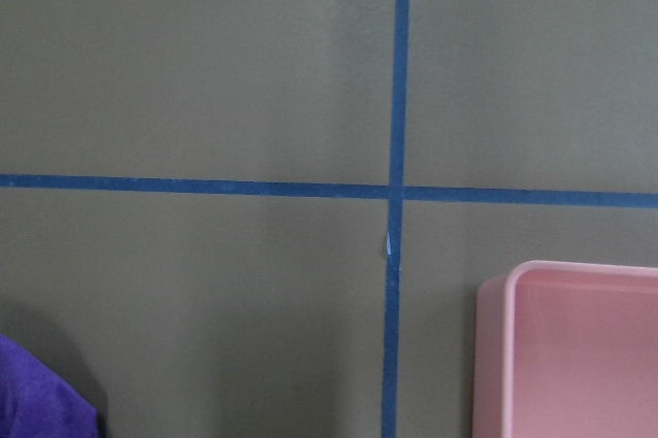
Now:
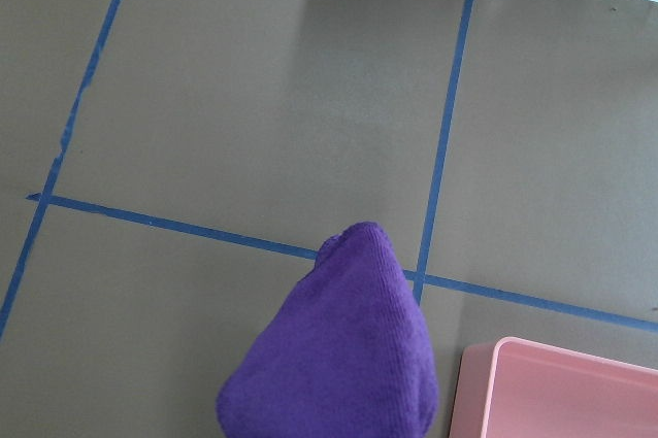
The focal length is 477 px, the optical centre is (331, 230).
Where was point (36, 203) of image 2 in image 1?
out of view
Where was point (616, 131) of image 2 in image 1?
out of view
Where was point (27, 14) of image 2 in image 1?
out of view
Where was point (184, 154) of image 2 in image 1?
[73, 85]
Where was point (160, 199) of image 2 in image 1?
[53, 157]
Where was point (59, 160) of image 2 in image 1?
out of view
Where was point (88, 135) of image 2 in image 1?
out of view
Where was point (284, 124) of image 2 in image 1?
[205, 6]
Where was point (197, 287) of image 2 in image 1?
[125, 271]
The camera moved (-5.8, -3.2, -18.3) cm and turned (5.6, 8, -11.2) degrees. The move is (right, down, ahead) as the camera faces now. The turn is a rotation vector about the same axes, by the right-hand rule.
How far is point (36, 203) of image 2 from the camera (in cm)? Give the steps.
Match in image 1: out of view, so can't triangulate
Depth by eye ≈ 49.8 cm
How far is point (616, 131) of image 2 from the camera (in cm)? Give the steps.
Match in image 1: out of view, so can't triangulate
Depth by eye ≈ 55.9 cm
